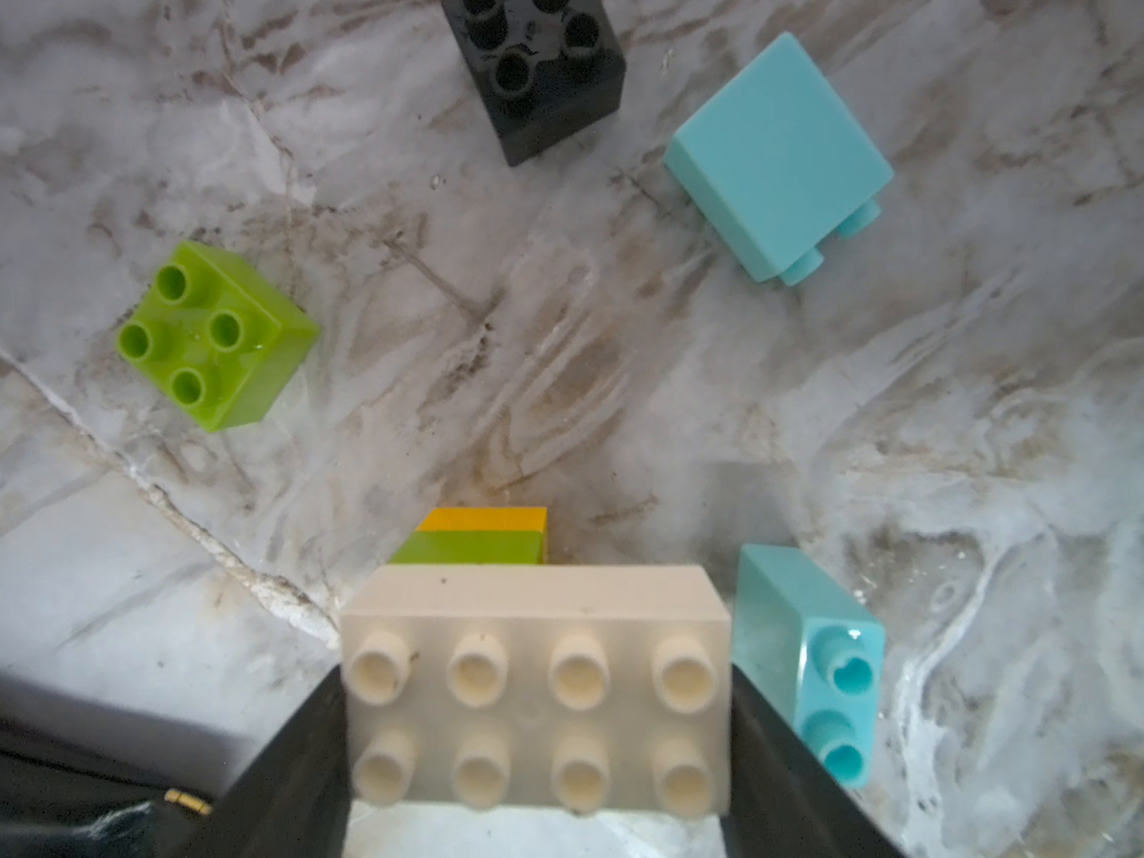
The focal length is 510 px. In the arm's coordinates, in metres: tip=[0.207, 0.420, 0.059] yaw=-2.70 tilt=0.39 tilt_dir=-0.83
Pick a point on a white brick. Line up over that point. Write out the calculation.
White brick: at (533, 617)
Where the gripper would land: (539, 692)
Offset right in the image: about 0.001 m
Offset up in the image: about 0.019 m
Image right, in the arm's axes = (cos(yaw), sin(yaw)) = (cos(-2.70), sin(-2.70)) = (-0.904, -0.427)
Image up, in the arm's axes = (-sin(yaw), cos(yaw)) = (0.427, -0.904)
Move = offset right * image right + offset up * image up = 0.001 * (-0.904, -0.427) + 0.019 * (0.427, -0.904) = (0.007, -0.018) m
Target = tip + move = (0.207, 0.420) + (0.007, -0.018) = (0.214, 0.402) m
Distance to move = sqrt(0.007^2 + (-0.018)^2) = 0.019 m
Lined up already (within 0.02 m)? 0.019 < 0.02, so yes
